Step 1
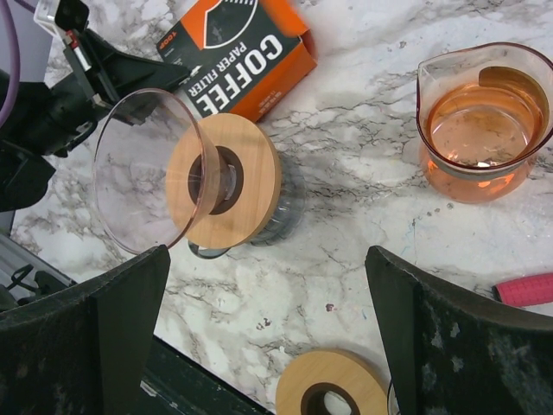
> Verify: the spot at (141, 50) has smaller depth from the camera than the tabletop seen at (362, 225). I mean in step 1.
no
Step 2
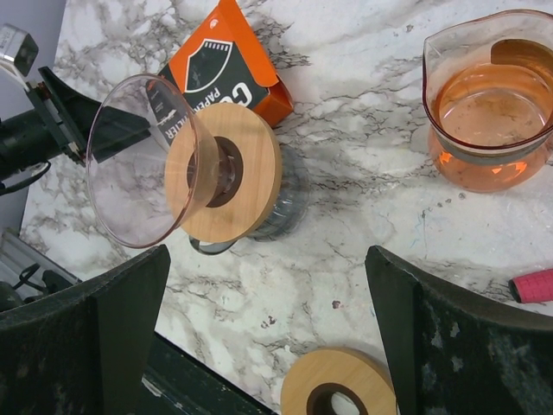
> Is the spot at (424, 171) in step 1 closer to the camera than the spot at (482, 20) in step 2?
no
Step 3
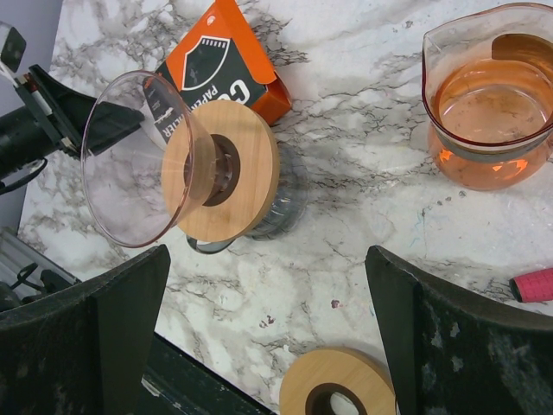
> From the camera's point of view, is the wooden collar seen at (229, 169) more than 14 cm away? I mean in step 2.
yes
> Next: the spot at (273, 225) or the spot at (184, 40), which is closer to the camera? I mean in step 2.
the spot at (273, 225)
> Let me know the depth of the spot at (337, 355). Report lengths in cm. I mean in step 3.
30.8 cm
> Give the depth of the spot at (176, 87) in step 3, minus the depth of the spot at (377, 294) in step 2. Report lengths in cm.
25.5 cm
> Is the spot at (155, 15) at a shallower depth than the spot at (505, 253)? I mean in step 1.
no
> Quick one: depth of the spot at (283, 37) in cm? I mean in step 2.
38.8 cm
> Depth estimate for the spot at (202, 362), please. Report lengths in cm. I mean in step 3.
42.1 cm
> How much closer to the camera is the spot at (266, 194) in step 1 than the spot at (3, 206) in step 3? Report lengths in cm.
41.1 cm
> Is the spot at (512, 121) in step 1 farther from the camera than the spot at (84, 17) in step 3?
no
